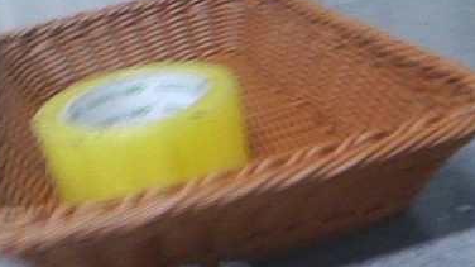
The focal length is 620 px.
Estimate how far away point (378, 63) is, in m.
0.353
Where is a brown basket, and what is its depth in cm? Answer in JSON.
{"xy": [356, 114], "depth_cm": 36.4}
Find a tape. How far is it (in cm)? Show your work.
Location: (158, 124)
Edge pixels: (43, 152), (240, 105)
Apparent size = √((240 − 43)² + (152 − 105)²) = 203 px
Physical size ≈ 10.5 cm
Distance = focal length × physical size ÷ apparent size = 620 × 10.5 ÷ 203 = 32.1 cm
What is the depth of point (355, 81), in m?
0.370
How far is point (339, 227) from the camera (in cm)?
29.6
